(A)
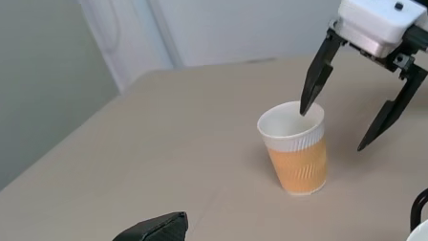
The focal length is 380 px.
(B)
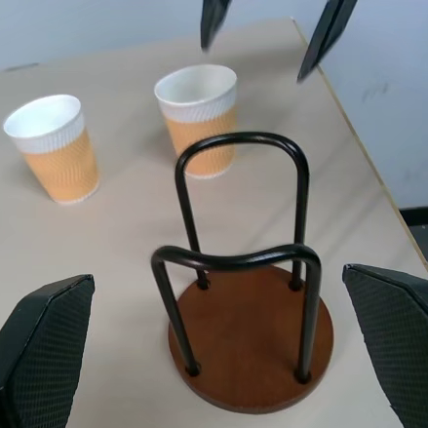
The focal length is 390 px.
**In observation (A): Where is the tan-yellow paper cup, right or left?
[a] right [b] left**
[a] right

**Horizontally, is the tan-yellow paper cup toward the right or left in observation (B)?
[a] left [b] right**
[a] left

